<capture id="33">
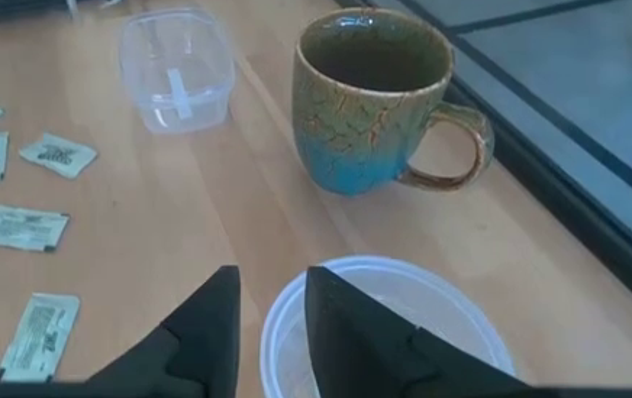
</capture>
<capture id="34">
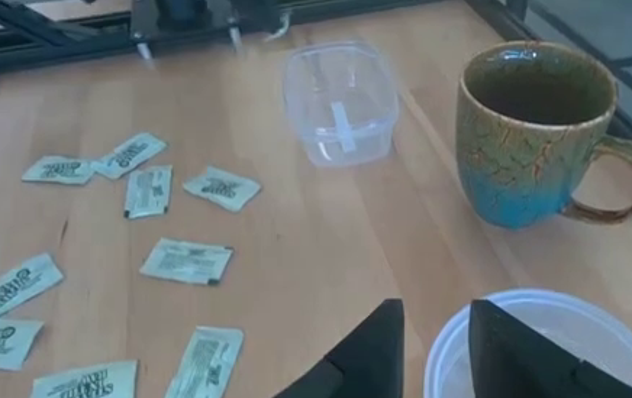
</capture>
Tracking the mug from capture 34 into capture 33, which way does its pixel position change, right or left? left
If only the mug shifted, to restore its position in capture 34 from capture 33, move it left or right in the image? right
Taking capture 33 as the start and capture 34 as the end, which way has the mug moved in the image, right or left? right
